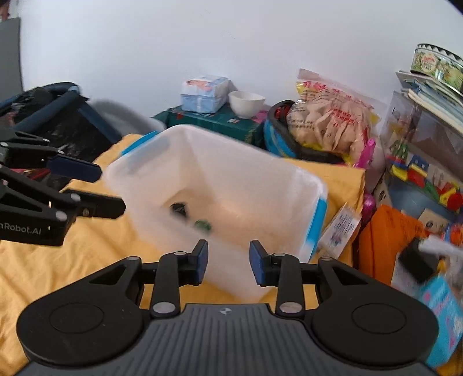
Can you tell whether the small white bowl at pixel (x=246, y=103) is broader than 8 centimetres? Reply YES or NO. YES
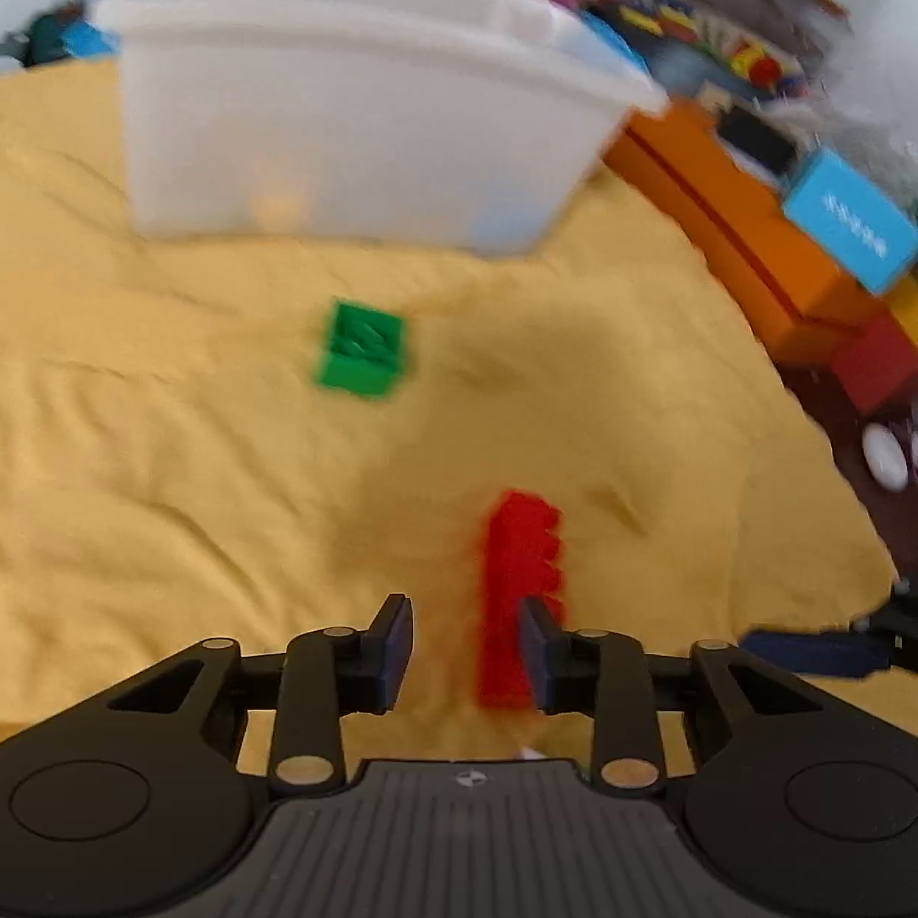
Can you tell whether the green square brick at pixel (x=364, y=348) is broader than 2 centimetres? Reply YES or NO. YES
